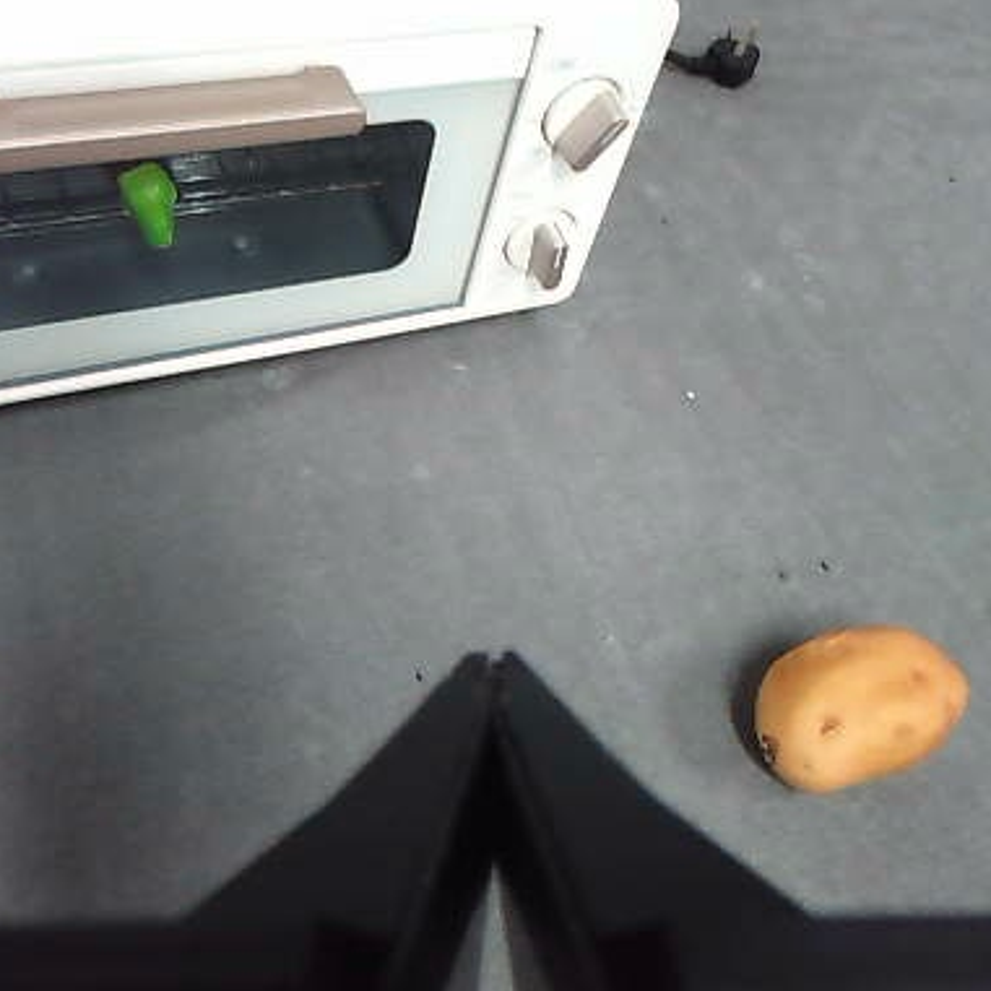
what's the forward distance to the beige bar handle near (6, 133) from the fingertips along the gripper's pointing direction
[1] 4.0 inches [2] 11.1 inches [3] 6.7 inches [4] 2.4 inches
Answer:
2
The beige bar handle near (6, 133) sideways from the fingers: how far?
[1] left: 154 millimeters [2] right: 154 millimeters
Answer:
1
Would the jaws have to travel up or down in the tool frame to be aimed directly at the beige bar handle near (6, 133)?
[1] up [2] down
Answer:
1
